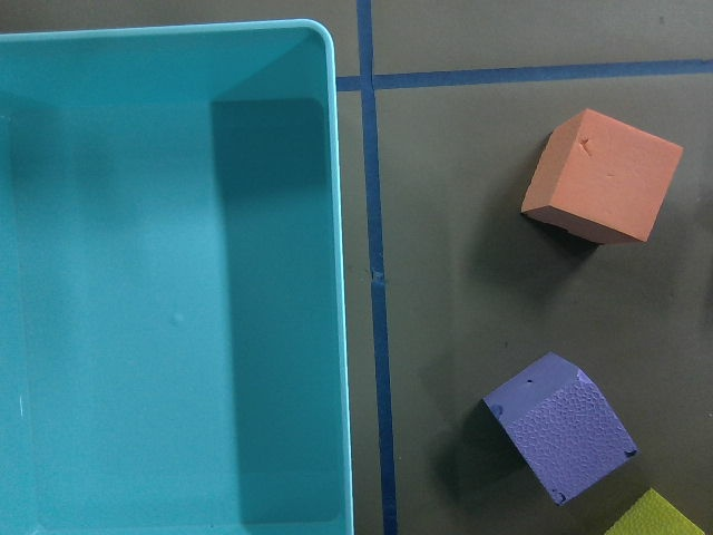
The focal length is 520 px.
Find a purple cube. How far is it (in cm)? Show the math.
Pixel: (555, 415)
Opposite edges: (521, 453), (603, 396)
Apparent size = sqrt((603 - 521)^2 + (453 - 396)^2) = 100 px
True size: about 5.9 cm
Depth = focal length * true size / apparent size = 520 * 5.9 / 100 = 30.7 cm
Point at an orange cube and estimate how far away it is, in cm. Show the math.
Pixel: (603, 177)
Opposite edges: (542, 156), (661, 203)
Apparent size = sqrt((661 - 542)^2 + (203 - 156)^2) = 128 px
True size: about 7.8 cm
Depth = focal length * true size / apparent size = 520 * 7.8 / 128 = 31.7 cm
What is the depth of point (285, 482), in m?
0.370
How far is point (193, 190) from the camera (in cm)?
36.0
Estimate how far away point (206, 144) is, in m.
0.358
